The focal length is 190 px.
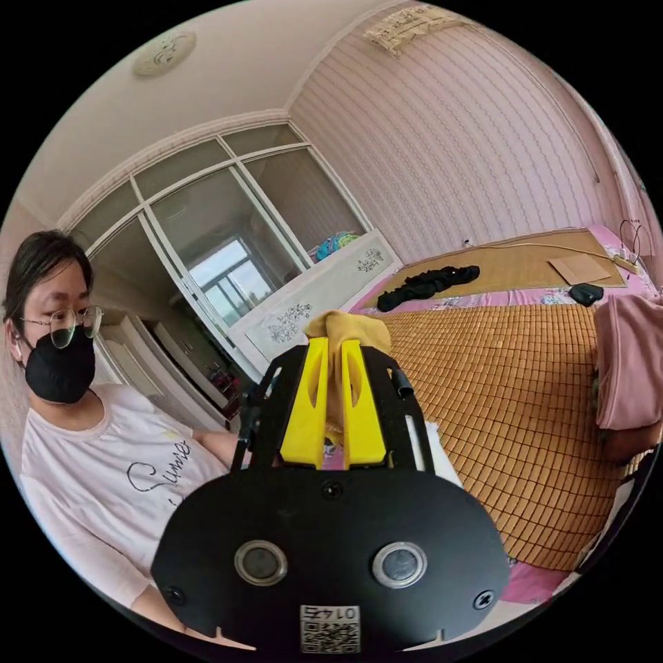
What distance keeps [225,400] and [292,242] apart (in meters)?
3.090

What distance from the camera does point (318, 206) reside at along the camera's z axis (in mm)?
2006

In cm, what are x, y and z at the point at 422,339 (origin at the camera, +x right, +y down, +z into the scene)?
(39.6, 0.0, 79.3)

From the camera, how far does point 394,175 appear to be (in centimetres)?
127.6

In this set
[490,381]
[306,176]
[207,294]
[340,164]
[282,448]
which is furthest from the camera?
[306,176]

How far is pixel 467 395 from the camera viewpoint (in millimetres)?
461

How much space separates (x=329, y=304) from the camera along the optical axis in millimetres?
1522

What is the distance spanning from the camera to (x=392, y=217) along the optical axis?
159.9cm

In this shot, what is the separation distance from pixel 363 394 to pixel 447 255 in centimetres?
177.2

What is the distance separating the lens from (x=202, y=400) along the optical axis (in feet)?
7.456

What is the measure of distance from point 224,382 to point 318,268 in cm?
332.2

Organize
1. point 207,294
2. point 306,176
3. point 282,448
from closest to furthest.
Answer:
point 282,448
point 207,294
point 306,176

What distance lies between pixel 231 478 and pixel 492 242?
1818 millimetres

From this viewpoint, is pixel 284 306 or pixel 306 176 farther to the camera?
pixel 306 176

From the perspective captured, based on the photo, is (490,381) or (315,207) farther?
(315,207)

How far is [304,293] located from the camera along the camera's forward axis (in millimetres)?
1451

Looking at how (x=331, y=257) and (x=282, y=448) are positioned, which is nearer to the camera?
(x=282, y=448)

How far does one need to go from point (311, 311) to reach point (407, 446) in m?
1.433

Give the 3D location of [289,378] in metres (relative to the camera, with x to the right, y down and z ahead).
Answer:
(-0.020, 0.018, 0.087)

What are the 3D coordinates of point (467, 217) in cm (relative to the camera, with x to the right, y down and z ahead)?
(107.5, -96.2, 112.3)

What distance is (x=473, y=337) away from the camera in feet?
1.977

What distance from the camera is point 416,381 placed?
63.0cm
